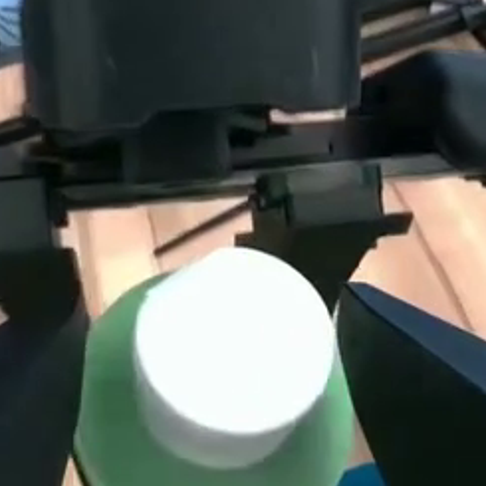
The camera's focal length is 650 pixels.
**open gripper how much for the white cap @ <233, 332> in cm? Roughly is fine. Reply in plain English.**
I'd say 3 cm.

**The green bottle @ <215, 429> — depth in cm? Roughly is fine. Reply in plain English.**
That's 8 cm.

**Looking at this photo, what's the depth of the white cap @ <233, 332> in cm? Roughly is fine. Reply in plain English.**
Somewhere near 9 cm.

